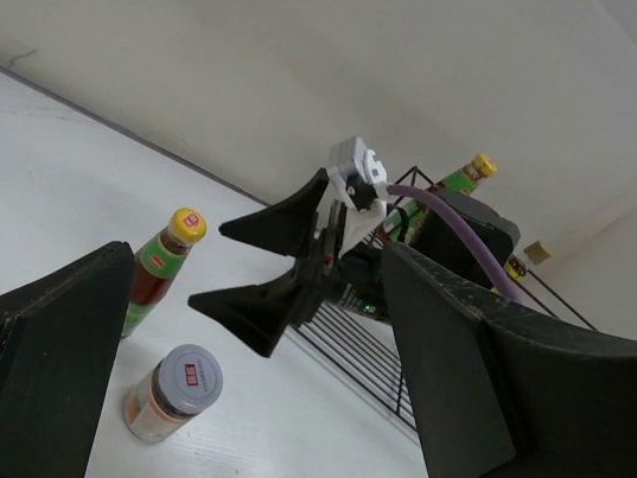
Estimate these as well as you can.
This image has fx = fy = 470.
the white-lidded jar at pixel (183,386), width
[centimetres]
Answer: 5.5 cm
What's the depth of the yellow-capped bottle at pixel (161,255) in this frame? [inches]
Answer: 16.6 in
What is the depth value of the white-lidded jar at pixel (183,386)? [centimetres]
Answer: 41.1 cm
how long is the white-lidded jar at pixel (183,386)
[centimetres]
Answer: 10.4 cm
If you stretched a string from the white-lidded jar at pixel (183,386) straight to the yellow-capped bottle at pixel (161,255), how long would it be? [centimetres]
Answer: 11.7 cm
